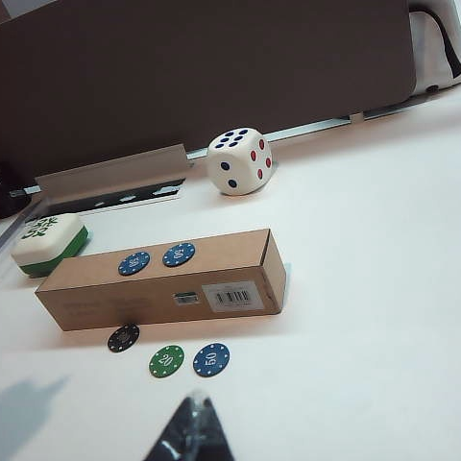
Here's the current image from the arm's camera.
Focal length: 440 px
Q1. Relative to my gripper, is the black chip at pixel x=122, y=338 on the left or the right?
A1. left

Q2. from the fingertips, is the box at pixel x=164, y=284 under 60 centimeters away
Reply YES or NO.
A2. YES

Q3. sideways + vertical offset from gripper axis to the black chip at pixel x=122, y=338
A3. left: 13.2 centimeters, down: 29.4 centimeters

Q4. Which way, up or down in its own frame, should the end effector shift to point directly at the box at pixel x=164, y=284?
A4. down

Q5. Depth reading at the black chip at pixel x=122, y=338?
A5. 51.1 centimeters

